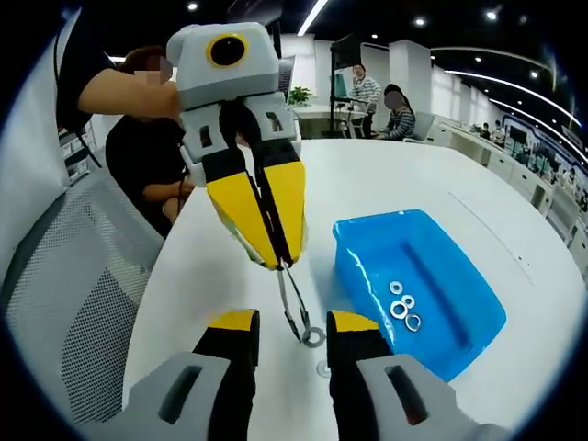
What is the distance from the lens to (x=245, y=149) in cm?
60.4

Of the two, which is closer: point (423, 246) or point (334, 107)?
point (423, 246)

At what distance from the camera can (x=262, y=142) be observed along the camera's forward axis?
10.2cm

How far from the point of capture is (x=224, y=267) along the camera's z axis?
209 mm

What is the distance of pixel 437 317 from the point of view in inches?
5.43

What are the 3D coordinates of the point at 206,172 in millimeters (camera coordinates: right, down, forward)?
(-45, -26, 89)

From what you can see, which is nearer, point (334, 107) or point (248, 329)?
point (248, 329)

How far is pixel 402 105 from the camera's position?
153.1 centimetres

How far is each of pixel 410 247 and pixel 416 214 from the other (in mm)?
44

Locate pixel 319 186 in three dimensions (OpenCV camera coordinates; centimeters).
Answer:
(4.6, -7.3, 36.3)

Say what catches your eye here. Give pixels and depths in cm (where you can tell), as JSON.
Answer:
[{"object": "white table", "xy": [203, 275], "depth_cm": 19.9}, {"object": "tweezers", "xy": [291, 302]}, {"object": "blue container", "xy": [442, 302], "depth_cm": 14.9}]

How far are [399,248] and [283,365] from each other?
185 mm

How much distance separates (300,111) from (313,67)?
251.1 centimetres

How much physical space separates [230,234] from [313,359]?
0.190 m

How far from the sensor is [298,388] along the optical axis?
10.8 centimetres

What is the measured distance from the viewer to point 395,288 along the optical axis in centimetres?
17.3

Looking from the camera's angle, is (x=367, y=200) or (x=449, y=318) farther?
(x=367, y=200)

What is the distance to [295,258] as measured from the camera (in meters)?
0.080
